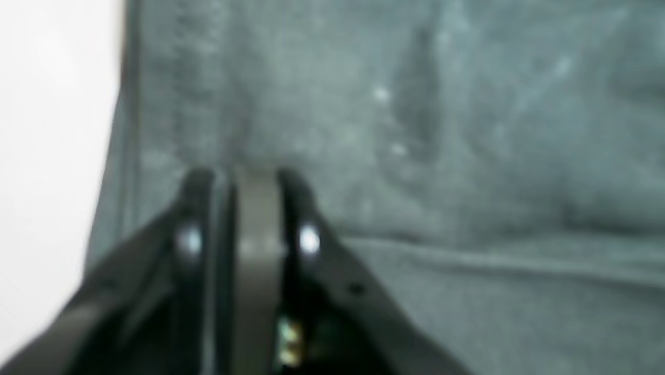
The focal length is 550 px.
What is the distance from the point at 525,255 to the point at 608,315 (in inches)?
0.97

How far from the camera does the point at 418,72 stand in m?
0.133

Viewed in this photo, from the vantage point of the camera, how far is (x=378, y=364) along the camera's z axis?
7.3cm

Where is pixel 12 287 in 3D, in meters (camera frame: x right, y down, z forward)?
(-0.080, 0.025, 0.125)

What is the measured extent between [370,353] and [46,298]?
0.303 feet

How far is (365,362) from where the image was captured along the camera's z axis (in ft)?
0.250

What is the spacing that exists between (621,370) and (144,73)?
0.132 m

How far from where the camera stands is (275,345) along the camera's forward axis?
9.9 centimetres

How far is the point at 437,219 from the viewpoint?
133mm

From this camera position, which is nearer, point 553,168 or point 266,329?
point 266,329

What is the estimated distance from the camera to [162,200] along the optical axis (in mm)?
126

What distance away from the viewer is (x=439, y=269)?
133mm

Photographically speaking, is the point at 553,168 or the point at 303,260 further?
the point at 553,168

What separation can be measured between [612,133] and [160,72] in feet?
0.338

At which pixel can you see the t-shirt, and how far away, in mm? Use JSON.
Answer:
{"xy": [485, 122], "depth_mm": 134}

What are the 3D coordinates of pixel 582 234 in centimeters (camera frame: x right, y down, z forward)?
(5.6, 1.1, 13.8)

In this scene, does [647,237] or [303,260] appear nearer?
[303,260]

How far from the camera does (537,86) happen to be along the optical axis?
13.6 cm
